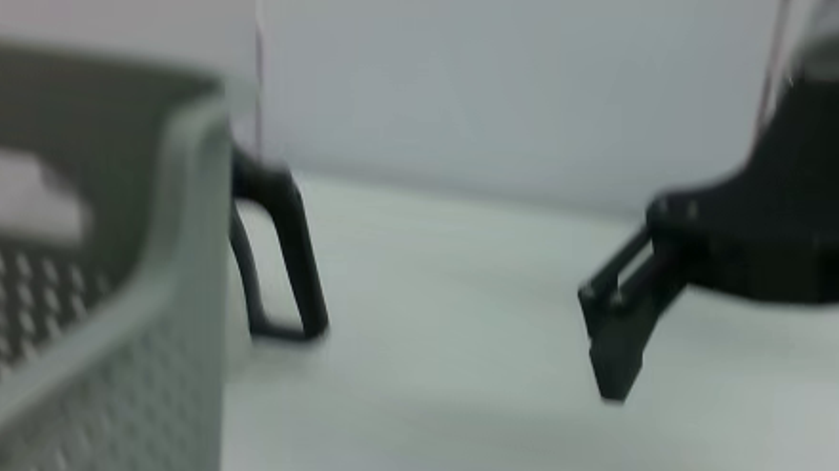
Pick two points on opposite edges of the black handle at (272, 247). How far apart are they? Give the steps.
Physical span ≈ 9.4 cm
Endpoints: (252, 159), (293, 341)
Span in pixels = sqrt((293 - 252)^2 + (341 - 159)^2) = 187 px
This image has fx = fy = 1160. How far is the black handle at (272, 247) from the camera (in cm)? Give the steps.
Depth = focal length * physical span / span in pixels = 1160 * 9.4 / 187 = 58.3 cm
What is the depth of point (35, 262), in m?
0.384
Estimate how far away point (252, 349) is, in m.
0.613
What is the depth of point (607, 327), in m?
0.414
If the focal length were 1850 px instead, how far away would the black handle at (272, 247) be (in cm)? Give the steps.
Depth = focal length * physical span / span in pixels = 1850 * 9.4 / 187 = 93.0 cm
